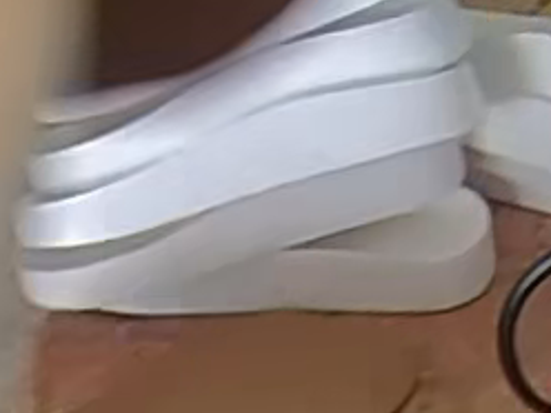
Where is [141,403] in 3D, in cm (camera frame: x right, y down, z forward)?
(-6.4, 9.4, 61.9)

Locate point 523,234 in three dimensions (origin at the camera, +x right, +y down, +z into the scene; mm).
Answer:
(134, 15, 683)

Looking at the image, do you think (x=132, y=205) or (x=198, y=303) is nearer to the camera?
(x=132, y=205)

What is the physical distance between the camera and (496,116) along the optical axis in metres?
0.65

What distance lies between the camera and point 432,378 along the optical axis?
0.60 metres

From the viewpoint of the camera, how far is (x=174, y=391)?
24.52 inches

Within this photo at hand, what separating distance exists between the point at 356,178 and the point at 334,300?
0.07 meters

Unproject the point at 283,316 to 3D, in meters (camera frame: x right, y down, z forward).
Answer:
(0.004, 0.056, 0.652)

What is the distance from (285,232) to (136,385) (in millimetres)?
104

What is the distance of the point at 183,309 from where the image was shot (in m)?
0.66

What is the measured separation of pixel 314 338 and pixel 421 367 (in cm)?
6.3

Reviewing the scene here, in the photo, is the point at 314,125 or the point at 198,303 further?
the point at 198,303

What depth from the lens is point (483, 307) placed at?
63.0 cm

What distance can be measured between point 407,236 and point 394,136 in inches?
2.82

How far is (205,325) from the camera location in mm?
655

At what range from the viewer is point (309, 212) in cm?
61.8

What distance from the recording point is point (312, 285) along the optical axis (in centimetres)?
64.3

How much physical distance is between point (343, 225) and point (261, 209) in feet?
0.17

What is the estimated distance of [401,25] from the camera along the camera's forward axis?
1.972 feet

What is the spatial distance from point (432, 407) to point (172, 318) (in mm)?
151
